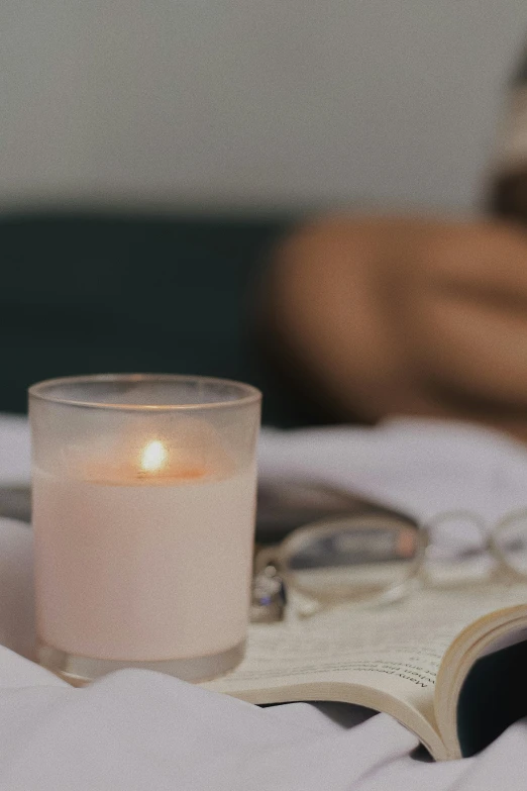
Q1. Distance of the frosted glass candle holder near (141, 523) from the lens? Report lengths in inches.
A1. around 17.3 in

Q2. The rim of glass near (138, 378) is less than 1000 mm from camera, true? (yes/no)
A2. yes

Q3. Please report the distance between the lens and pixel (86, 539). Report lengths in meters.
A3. around 0.442 m

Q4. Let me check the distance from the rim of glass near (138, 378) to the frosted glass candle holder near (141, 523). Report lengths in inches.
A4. around 2.7 in

